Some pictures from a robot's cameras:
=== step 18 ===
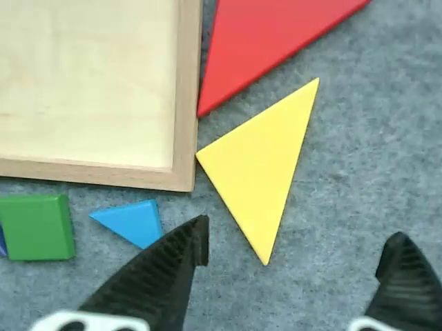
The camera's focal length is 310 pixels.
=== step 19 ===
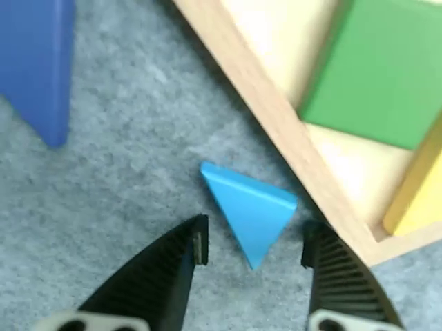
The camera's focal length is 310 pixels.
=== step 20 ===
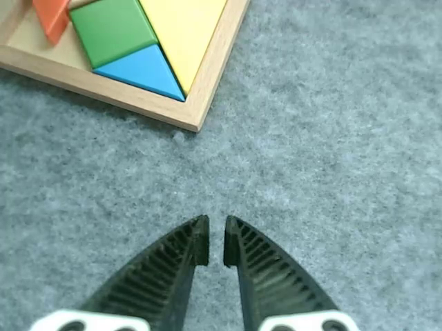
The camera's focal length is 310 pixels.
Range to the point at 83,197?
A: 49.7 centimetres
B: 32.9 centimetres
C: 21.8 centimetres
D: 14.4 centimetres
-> D
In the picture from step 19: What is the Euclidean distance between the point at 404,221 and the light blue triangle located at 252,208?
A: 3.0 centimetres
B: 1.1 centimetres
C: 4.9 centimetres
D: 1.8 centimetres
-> C
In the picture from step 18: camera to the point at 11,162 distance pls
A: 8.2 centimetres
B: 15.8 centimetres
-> B
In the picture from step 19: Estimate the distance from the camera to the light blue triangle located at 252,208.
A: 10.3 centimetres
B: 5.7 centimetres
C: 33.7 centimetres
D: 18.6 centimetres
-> A
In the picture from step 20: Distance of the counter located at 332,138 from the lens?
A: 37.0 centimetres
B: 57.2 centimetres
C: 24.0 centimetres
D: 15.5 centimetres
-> D
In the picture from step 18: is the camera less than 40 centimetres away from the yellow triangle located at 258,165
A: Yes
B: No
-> A
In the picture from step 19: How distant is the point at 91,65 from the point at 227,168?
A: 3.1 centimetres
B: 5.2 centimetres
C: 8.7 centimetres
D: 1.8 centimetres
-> B
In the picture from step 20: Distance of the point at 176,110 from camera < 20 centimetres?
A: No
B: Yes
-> B
